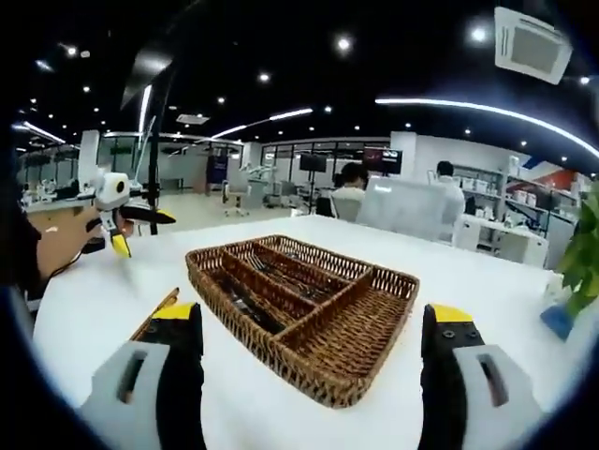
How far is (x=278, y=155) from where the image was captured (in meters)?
5.630

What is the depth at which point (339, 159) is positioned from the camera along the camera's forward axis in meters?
5.417

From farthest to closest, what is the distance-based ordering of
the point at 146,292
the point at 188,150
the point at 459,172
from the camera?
1. the point at 188,150
2. the point at 459,172
3. the point at 146,292

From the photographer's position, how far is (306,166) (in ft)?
13.841

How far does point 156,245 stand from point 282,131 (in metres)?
5.722

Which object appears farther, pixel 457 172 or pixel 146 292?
pixel 457 172

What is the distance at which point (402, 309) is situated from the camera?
0.915ft

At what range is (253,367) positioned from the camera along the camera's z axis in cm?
16.6

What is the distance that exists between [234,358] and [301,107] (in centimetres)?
480.8

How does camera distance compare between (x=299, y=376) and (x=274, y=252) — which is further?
(x=274, y=252)

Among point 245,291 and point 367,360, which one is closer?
point 367,360

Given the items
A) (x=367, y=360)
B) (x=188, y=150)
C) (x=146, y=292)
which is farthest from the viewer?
(x=188, y=150)

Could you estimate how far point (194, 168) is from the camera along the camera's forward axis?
16.324ft

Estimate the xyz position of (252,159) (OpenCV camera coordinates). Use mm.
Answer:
(-1686, -1739, 5496)

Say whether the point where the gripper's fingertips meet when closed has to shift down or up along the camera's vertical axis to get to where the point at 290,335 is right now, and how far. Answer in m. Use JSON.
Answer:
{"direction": "down", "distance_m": 0.066}

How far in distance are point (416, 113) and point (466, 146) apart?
1.406 metres

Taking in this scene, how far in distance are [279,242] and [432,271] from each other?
16.51 inches

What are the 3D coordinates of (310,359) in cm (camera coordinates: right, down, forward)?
(0.1, 15.8, 18.3)

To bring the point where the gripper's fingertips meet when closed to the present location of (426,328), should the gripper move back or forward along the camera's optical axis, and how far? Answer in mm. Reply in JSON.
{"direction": "back", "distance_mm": 46}

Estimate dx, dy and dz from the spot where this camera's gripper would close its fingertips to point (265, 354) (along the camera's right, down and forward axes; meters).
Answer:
(-0.058, 0.088, 0.042)

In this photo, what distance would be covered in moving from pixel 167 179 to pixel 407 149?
6423 millimetres

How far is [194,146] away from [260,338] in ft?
20.212

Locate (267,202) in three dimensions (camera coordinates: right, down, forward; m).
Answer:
(-1.133, -0.431, 5.223)

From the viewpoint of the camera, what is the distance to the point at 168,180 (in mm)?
4459

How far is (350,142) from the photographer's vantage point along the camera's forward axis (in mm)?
5295

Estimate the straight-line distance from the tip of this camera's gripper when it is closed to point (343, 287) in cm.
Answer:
18.4

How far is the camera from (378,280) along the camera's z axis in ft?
1.132
